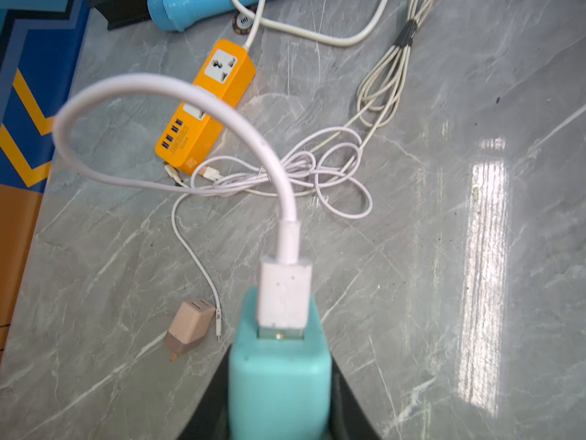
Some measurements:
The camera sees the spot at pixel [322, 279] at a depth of 268mm.
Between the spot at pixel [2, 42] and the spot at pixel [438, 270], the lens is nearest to the spot at pixel [438, 270].
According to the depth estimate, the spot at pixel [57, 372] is 318mm from the camera.
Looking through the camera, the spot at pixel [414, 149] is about 268mm away.
